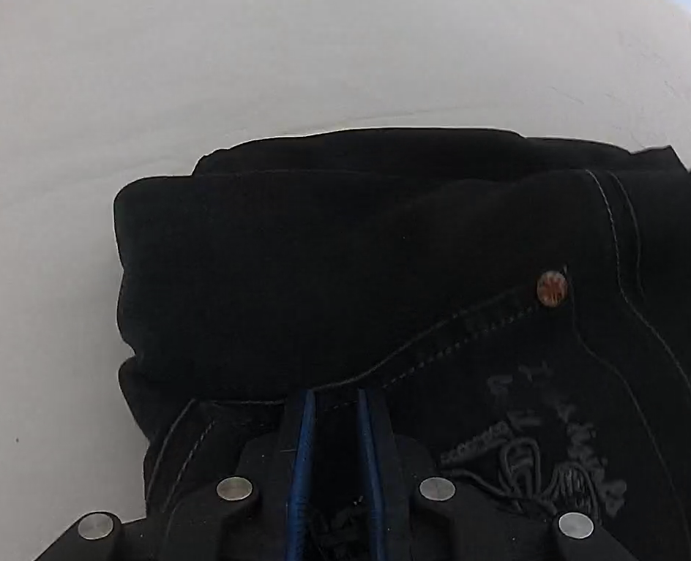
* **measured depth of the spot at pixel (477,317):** 5 in
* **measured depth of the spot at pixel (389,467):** 3 in
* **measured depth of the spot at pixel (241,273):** 5 in
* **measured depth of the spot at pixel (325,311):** 5 in
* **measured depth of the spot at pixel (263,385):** 5 in
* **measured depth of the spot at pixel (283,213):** 6 in
